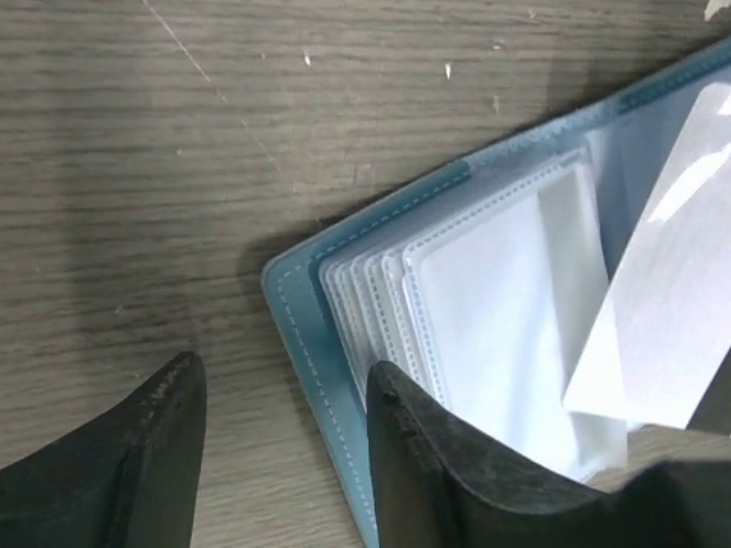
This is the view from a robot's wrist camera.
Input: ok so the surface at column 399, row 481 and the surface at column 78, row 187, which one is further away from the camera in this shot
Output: the surface at column 78, row 187
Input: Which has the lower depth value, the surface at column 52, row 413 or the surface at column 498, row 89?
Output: the surface at column 52, row 413
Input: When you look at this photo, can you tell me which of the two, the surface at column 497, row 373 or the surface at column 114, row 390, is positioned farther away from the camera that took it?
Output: the surface at column 497, row 373
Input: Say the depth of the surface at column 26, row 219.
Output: 12.1 cm
